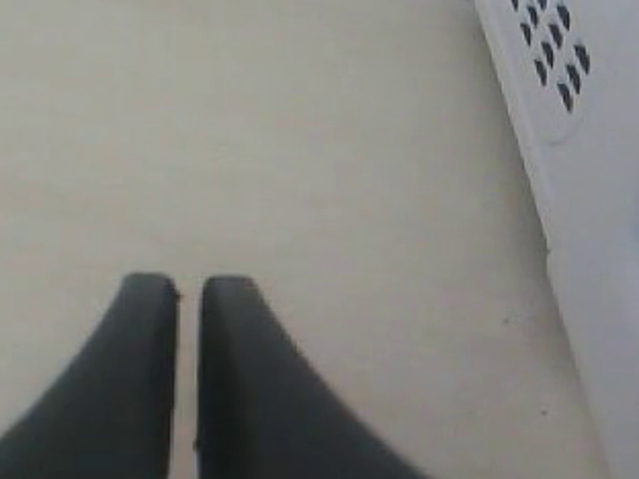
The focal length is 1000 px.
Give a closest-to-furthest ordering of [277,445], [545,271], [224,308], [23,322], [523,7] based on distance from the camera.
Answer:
1. [277,445]
2. [224,308]
3. [23,322]
4. [545,271]
5. [523,7]

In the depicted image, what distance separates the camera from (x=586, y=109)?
1.463ft

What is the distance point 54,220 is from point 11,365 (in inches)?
3.14

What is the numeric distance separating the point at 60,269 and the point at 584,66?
24.4 cm

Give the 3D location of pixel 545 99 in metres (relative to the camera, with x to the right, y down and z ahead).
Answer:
(0.108, -0.068, 0.496)

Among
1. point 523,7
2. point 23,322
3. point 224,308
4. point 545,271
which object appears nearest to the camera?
point 224,308

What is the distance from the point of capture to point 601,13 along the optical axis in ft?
1.458

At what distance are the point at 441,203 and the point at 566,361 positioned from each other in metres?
0.097

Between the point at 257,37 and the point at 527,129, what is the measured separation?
156 millimetres

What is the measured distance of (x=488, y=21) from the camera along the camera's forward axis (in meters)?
0.612

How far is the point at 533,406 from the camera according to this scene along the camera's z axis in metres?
0.388

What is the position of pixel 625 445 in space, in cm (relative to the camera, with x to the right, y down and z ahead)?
(10.3, 6.8, 37.2)

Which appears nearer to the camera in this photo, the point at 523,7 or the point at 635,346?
the point at 635,346

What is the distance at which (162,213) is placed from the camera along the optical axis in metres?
0.425

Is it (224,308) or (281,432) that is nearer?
(281,432)

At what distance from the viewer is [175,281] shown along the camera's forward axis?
1.272 ft

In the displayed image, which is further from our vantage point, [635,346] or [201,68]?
[201,68]

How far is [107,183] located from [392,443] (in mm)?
166

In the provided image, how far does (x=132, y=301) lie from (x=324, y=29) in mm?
500

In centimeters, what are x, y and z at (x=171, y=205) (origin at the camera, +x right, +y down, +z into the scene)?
(-6.4, -1.4, 43.1)

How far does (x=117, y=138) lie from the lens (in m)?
0.461

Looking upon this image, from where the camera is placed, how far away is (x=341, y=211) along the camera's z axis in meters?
0.453

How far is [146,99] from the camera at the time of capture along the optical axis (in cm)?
49.1
